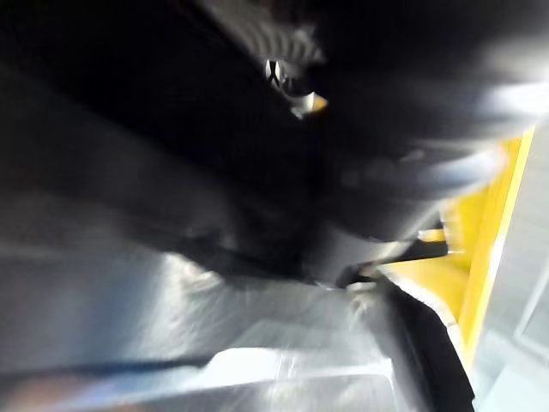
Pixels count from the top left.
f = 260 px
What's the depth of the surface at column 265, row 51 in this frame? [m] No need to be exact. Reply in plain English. The surface at column 265, row 51 sits 0.09m from the camera.
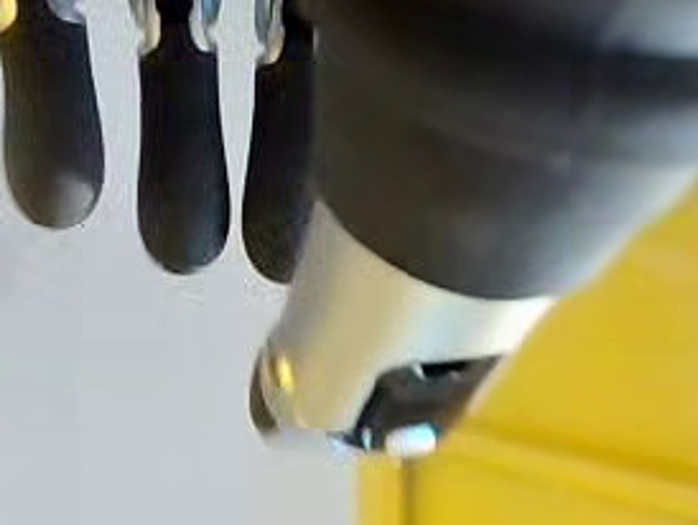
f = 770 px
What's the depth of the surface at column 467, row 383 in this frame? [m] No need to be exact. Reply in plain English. The surface at column 467, row 383 sits 0.08m from the camera.
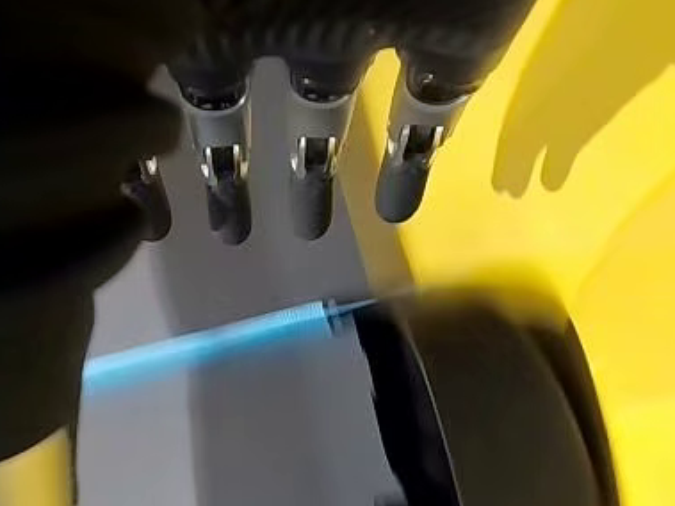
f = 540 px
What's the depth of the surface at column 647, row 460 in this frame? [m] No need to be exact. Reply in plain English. The surface at column 647, row 460 sits 0.19m from the camera.
